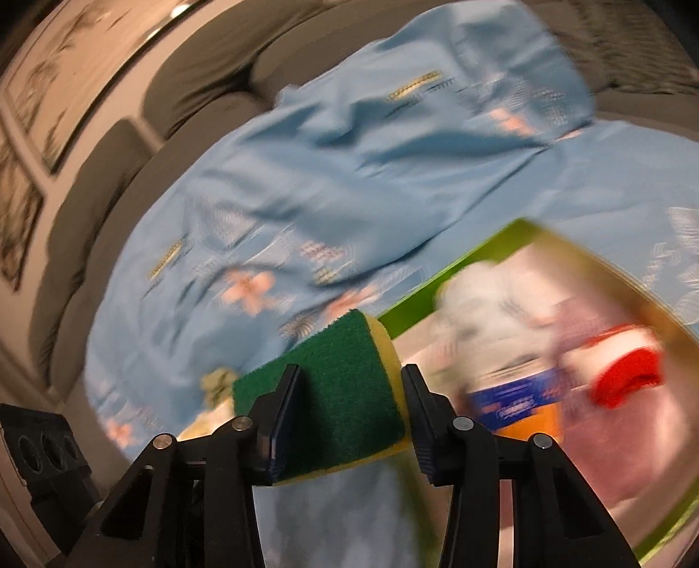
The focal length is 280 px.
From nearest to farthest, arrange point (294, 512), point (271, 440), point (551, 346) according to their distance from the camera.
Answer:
1. point (271, 440)
2. point (551, 346)
3. point (294, 512)

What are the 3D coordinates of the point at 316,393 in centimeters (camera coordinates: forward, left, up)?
(11.1, 1.4, -4.6)

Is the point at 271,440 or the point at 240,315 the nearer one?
the point at 271,440

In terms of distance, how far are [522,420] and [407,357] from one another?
0.147m

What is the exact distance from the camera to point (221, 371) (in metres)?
0.444

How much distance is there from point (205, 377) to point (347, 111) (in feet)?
1.687

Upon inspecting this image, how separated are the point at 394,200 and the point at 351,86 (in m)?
0.204

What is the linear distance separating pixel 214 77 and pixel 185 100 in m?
0.089

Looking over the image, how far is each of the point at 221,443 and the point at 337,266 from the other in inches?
13.88

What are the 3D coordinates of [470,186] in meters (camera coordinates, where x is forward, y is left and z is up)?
(0.406, -0.196, 0.161)

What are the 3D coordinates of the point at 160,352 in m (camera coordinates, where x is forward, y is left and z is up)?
(0.433, 0.363, -0.126)

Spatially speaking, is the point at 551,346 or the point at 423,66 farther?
the point at 423,66

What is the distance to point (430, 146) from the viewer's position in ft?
1.284

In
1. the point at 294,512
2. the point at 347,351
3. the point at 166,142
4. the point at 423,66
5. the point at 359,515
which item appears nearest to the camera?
the point at 347,351

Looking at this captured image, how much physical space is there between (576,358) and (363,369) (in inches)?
5.71

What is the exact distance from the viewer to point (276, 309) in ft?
1.360

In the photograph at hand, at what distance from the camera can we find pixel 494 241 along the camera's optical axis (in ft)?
0.762

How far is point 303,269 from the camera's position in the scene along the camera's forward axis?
402 mm

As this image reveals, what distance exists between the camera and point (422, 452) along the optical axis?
0.073m

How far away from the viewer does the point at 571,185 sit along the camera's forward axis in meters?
0.285

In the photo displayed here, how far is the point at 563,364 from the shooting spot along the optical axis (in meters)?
0.139

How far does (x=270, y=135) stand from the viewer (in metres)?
0.387

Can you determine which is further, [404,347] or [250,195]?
[250,195]
